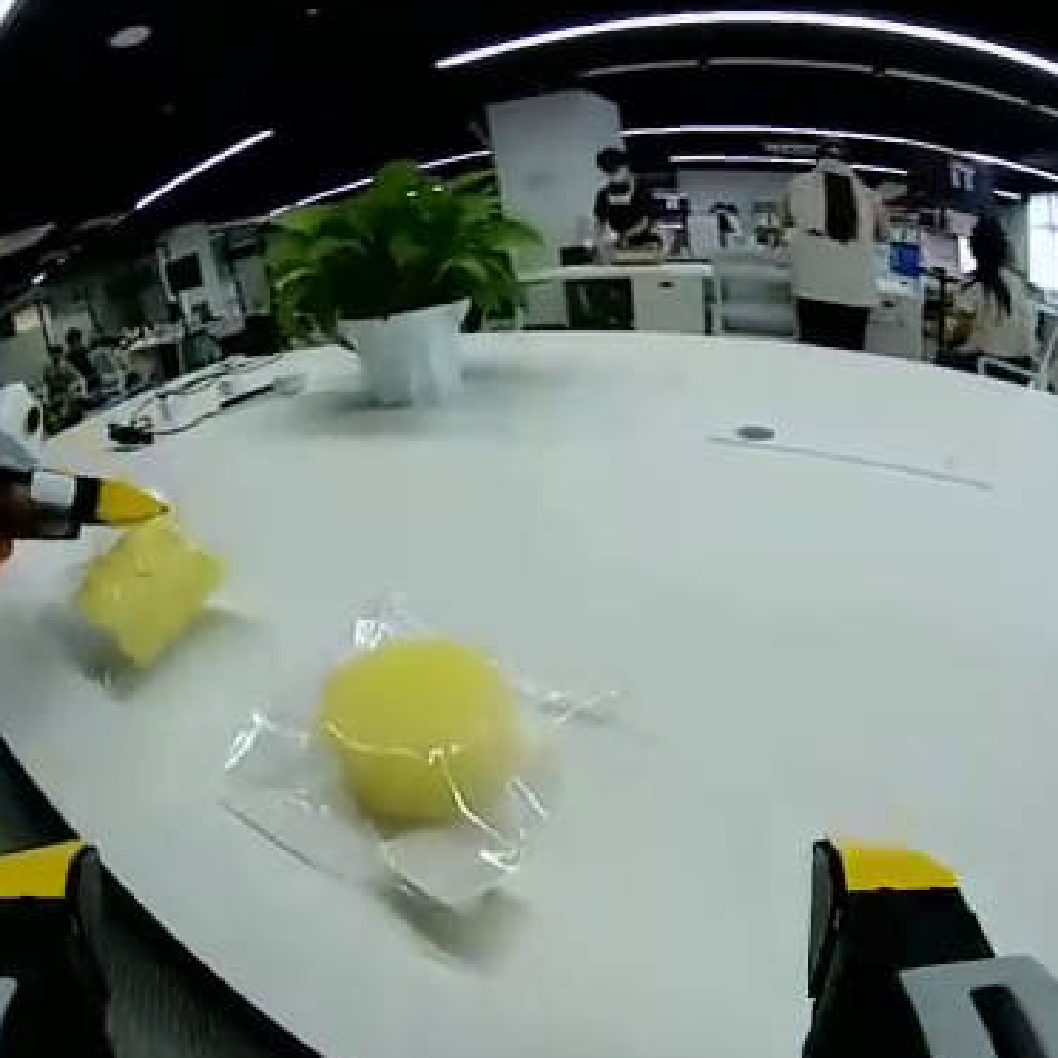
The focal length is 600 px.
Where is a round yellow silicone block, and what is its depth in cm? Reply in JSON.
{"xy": [416, 715], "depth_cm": 22.6}
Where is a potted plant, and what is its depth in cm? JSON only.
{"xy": [379, 271], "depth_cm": 66.1}
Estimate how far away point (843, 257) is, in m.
1.933
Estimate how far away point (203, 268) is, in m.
4.801
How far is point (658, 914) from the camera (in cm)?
17.6
